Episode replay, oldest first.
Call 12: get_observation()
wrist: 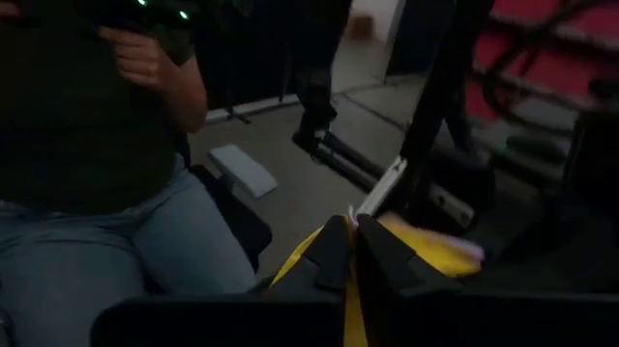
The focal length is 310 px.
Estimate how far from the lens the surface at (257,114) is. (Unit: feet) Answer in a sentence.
The surface at (257,114) sits about 9.3 feet away.
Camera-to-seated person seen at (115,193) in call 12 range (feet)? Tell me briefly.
Maybe 2.1 feet.
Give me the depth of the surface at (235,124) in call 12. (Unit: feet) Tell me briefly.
Around 8.6 feet.
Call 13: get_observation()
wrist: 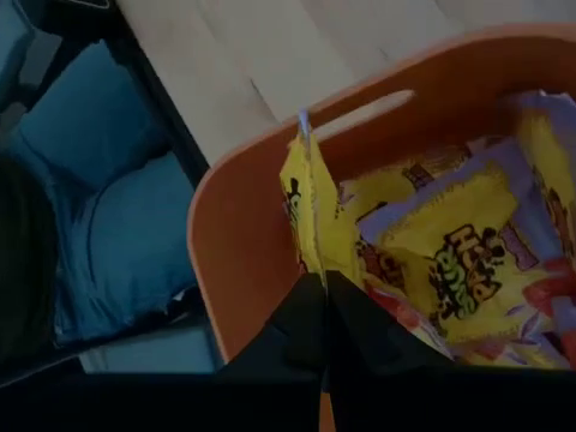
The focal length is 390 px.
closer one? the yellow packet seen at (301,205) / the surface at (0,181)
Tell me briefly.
Should be the yellow packet seen at (301,205).
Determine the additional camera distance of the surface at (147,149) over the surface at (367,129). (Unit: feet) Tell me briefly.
by 1.7 feet
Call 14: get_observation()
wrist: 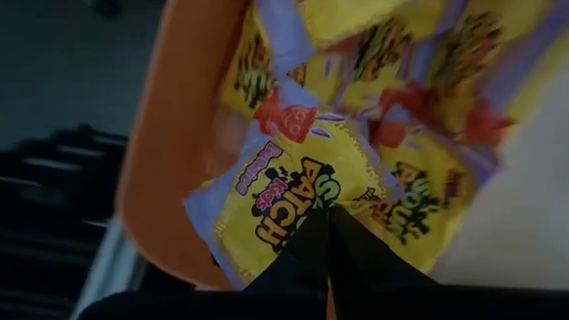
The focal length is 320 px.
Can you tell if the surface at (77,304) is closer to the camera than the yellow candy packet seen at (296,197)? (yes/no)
no
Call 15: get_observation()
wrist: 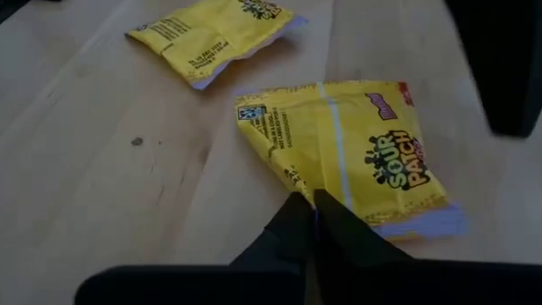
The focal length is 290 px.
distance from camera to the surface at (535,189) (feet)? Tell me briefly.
Somewhere near 0.4 feet.
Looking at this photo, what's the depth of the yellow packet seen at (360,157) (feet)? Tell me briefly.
0.3 feet, roughly.
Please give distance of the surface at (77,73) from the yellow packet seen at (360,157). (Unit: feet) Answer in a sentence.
It comes to 0.5 feet.
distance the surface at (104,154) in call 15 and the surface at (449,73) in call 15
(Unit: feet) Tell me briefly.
About 0.6 feet.
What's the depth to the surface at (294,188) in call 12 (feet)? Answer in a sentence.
I'd say 6.7 feet.
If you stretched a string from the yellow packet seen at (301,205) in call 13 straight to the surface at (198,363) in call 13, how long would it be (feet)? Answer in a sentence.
That's roughly 1.7 feet.
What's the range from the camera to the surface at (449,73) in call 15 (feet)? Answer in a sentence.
It's 0.5 feet away.
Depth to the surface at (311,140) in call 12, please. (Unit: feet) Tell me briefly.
Looks like 2.3 feet.
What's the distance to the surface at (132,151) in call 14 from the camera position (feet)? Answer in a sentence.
Its depth is about 0.4 feet.
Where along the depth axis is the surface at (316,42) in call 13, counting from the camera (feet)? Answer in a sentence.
The depth is 0.7 feet.
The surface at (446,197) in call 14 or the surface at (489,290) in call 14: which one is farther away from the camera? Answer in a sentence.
My answer is the surface at (446,197) in call 14.
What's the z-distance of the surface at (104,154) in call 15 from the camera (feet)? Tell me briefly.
About 0.4 feet from the camera.
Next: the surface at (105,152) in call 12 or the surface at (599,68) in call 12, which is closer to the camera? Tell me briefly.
The surface at (105,152) in call 12.
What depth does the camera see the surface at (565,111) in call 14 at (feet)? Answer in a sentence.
It's roughly 0.6 feet from the lens.
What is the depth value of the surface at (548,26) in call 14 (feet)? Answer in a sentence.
That's 0.4 feet.
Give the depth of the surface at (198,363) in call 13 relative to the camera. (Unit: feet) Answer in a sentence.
It's about 1.8 feet away.
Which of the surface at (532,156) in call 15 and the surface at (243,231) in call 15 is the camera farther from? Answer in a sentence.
The surface at (532,156) in call 15 is further away.
